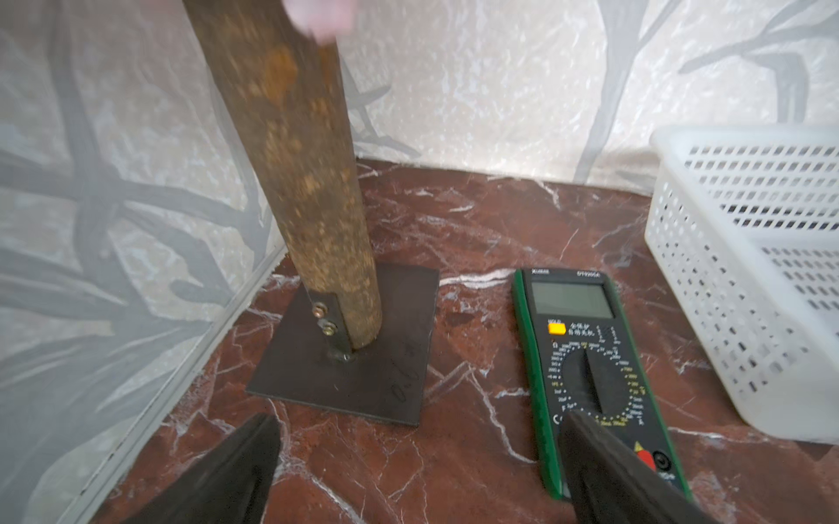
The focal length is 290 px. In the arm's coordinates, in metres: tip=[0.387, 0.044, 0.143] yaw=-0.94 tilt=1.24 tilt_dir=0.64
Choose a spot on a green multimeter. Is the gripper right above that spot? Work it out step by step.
Green multimeter: pixel (585, 363)
Going straight down, the gripper lands at: (424, 497)
Gap right in the picture: about 0.122 m
Gap up in the picture: about 0.071 m
Picture right, in the arm's axes = (cos(yaw), sin(yaw)) = (cos(-0.94), sin(-0.94)) = (0.590, -0.808)
Picture up, in the arm's axes = (-sin(yaw), cos(yaw)) = (0.808, 0.590)
Move = gap right * picture right + gap up * picture up = 0.122 * (0.590, -0.808) + 0.071 * (0.808, 0.590) = (0.129, -0.057) m
Target = tip + move = (0.387, 0.044) + (0.129, -0.057) = (0.516, -0.013) m
Length of the move = sqrt(0.129^2 + (-0.057)^2) = 0.141 m
Lined up (within 0.02 m)? 0.141 >= 0.02, so no
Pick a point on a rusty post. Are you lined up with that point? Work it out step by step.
Rusty post: pixel (299, 181)
Going straight down, the gripper lands at: (424, 497)
Gap right in the picture: about -0.053 m
Gap up in the picture: about 0.090 m
Picture right, in the arm's axes = (cos(yaw), sin(yaw)) = (cos(-0.94), sin(-0.94)) = (0.590, -0.808)
Picture up, in the arm's axes = (-sin(yaw), cos(yaw)) = (0.808, 0.590)
Move = gap right * picture right + gap up * picture up = -0.053 * (0.590, -0.808) + 0.090 * (0.808, 0.590) = (0.041, 0.096) m
Target = tip + move = (0.387, 0.044) + (0.041, 0.096) = (0.428, 0.140) m
Length of the move = sqrt(0.041^2 + 0.096^2) = 0.104 m
Lined up (within 0.02 m)? 0.104 >= 0.02, so no
